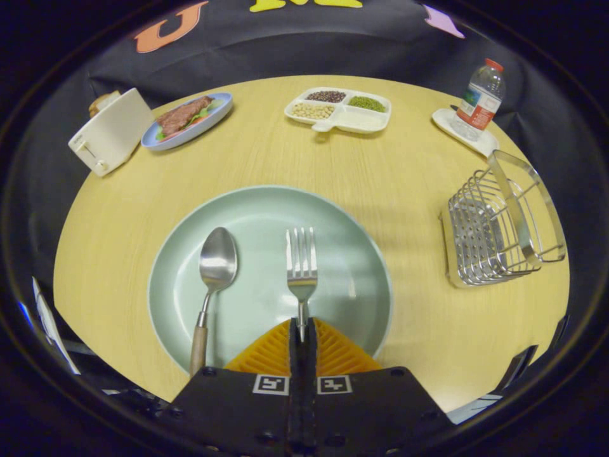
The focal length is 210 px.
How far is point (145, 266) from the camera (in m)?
0.169
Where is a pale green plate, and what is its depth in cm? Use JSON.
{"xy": [342, 216], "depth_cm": 16.1}
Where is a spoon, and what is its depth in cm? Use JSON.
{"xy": [214, 273], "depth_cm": 15.5}
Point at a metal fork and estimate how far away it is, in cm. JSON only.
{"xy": [301, 263], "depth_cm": 16.2}
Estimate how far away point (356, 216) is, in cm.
18.6
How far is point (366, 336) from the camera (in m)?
0.127
